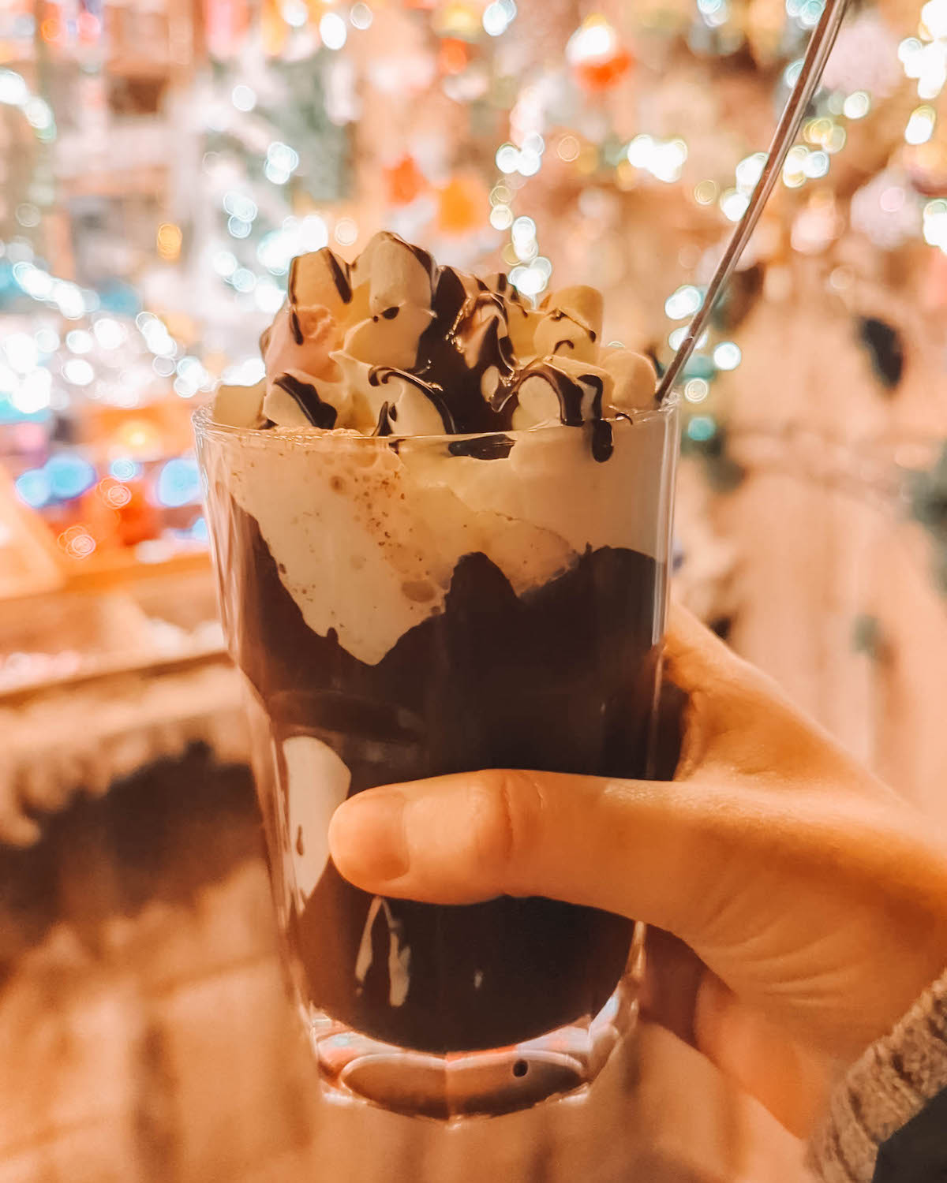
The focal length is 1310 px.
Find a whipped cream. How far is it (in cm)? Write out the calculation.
Position in the image: (416, 479)
Edge pixels: (212, 451), (667, 427)
Span in pixels = √((667 − 212)² + (451 − 427)²) = 456 px
Real span ≈ 8.3 cm
Depth = focal length × real span ÷ span in pixels = 1310 × 8.3 ÷ 456 = 23.8 cm
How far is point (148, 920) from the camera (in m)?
0.316
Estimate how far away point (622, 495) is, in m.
0.240
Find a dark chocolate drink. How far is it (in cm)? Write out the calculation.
Position in the image: (439, 638)
Edge pixels: (421, 253), (451, 1111)
Span in pixels = √((451 − 421)² + (1111 − 253)²) = 859 px
Real span ≈ 16.2 cm
Depth = focal length × real span ÷ span in pixels = 1310 × 16.2 ÷ 859 = 24.7 cm
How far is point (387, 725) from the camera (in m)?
0.244
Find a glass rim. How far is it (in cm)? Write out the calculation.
Position in the image: (386, 440)
Edge pixels: (198, 433), (670, 416)
Span in pixels = √((670 − 198)² + (433 − 416)²) = 472 px
Real span ≈ 8.4 cm
Depth = focal length × real span ÷ span in pixels = 1310 × 8.4 ÷ 472 = 23.3 cm
